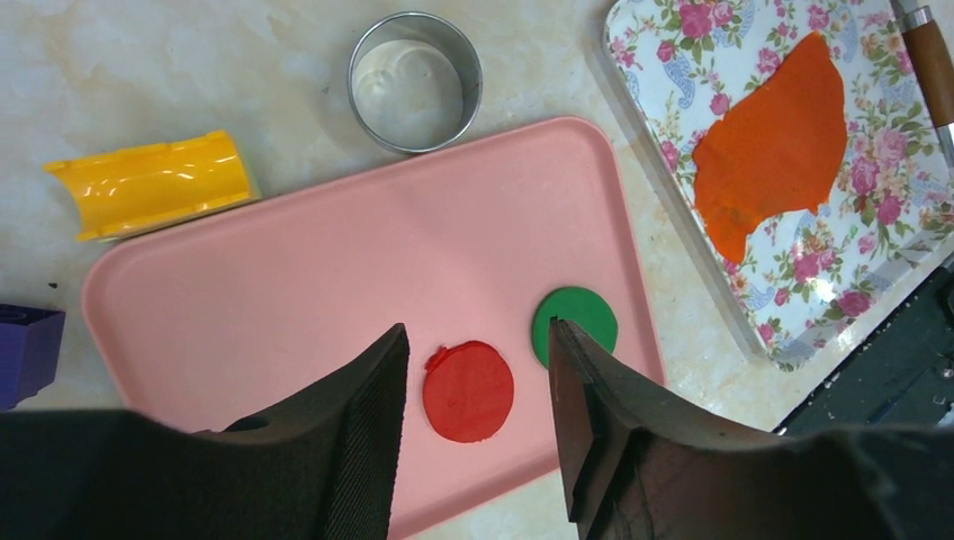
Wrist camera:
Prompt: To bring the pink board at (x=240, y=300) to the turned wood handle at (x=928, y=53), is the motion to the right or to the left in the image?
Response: right

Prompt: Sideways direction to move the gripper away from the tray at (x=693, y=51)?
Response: left

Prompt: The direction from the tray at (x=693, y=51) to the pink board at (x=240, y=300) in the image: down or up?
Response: down

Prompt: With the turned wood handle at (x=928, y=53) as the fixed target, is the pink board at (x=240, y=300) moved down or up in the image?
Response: up

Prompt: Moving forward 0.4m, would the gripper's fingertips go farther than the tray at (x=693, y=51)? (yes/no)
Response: yes

